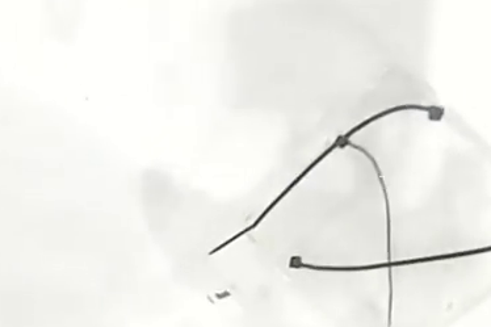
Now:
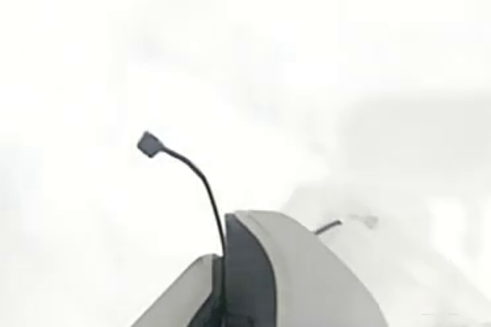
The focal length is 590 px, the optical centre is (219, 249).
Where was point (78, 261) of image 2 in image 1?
[34, 180]
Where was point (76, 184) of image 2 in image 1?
[26, 86]
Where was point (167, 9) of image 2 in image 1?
out of view
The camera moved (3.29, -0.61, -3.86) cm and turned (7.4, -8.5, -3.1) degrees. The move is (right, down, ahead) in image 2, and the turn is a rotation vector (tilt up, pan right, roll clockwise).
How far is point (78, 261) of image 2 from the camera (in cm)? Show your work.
Same point in image 1: (34, 180)
Lens distortion: small
With the camera's turn undone = (34, 180) rotated by (-7.4, 8.5, 3.1) degrees = (129, 250)
Shift in x = 129 - 78 = 51 px
Pixels from centre = 129 - 219 = -90 px
Depth = (focal length · move right - pixels from centre · move ahead) / shift = (590 · 3.29 - (-90) · (-3.86)) / 51 = (1941.1 - 347.4) / 51 = 1593.7 / 51 = 31.2 cm
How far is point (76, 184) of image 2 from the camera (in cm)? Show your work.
Same point in image 1: (26, 86)
Lens distortion: small
With the camera's turn undone = (26, 86) rotated by (-7.4, 8.5, 3.1) degrees = (129, 163)
Shift in x = 129 - 76 = 53 px
Pixels from centre = 129 - 219 = -90 px
Depth = (focal length · move right - pixels from centre · move ahead) / shift = (590 · 3.29 - (-90) · (-3.86)) / 53 = (1941.1 - 347.4) / 53 = 1593.7 / 53 = 30.1 cm
